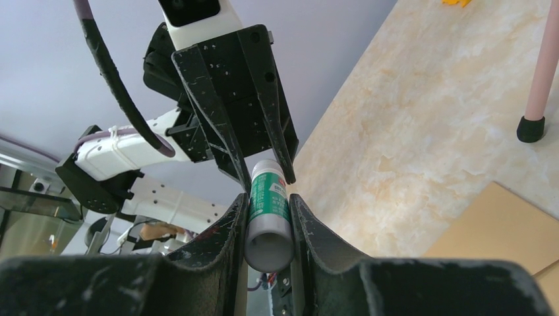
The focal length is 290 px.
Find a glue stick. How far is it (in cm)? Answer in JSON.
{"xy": [274, 216], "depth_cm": 10.8}
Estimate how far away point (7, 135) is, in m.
0.72
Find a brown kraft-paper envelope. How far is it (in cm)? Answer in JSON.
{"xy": [503, 230], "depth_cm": 27.5}
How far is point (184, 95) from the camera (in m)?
0.32
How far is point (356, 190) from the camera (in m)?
0.50
